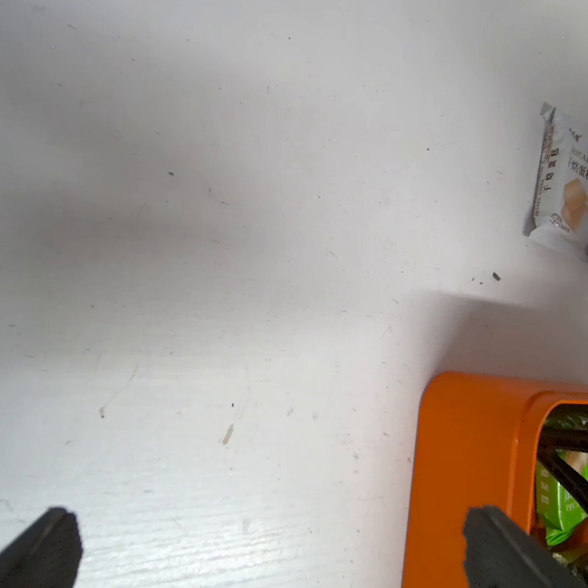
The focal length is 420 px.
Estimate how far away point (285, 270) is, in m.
0.187
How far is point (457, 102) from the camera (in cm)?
24.0
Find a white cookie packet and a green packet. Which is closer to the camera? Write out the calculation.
White cookie packet: pixel (569, 164), depth ~ 27.0 cm
Green packet: pixel (560, 513), depth ~ 23.4 cm
Compare the depths: 23.4 < 27.0
Answer: green packet
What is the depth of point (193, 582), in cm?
16.7
